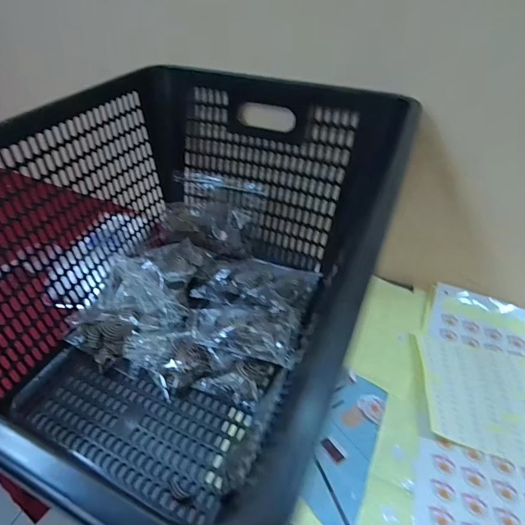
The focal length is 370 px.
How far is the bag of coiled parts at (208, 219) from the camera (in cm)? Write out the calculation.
Edges: (165, 208), (258, 227)
True size ≈ 17.8 cm
Apparent size = √((258 − 165)² + (227 − 208)²) = 95 px
Distance from the camera = focal length × true size ÷ apparent size = 370 × 17.8 ÷ 95 = 69.3 cm
